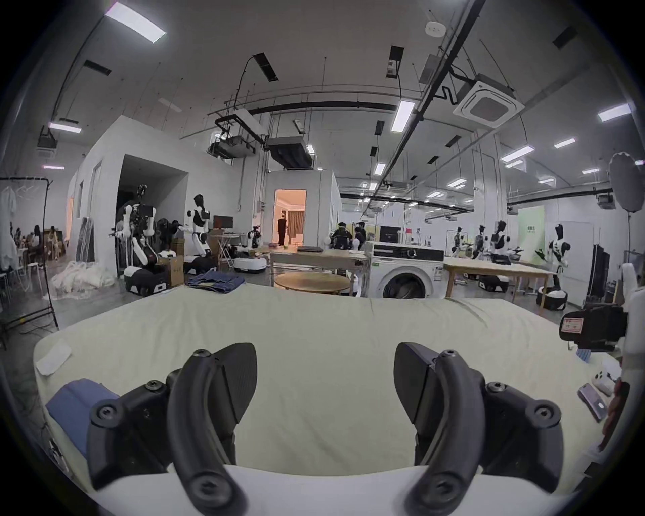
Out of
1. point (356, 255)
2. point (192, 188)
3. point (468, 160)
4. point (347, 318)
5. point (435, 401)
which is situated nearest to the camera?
point (435, 401)

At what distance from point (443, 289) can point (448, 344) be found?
3.368 feet

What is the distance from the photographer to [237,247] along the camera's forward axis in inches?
143.32

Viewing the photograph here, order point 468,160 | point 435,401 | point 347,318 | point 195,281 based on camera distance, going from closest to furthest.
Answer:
point 435,401 < point 347,318 < point 195,281 < point 468,160

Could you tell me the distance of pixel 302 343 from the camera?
0.503 metres

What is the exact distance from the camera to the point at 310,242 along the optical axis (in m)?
6.389

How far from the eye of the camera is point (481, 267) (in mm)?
1230

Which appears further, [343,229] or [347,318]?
[343,229]

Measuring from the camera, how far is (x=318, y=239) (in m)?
6.339

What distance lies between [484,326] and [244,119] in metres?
4.841

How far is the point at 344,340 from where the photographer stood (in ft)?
1.763

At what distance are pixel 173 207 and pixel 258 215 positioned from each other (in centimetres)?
282.2

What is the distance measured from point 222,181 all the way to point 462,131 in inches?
329.06

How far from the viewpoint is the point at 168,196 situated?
3.856 meters

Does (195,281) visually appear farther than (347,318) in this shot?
Yes

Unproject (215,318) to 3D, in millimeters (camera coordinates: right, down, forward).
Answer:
(-367, 207, 569)

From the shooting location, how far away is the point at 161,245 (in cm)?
325.9

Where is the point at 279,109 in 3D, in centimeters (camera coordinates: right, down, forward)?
(-92.8, -322.0, 323.2)

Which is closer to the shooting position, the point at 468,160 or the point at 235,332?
the point at 235,332

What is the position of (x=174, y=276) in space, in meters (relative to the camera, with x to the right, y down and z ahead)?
(-2.255, 0.273, 2.336)

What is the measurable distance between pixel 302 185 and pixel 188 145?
12.544 ft

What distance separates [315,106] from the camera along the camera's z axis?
314.9cm

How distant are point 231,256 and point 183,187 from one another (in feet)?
7.377
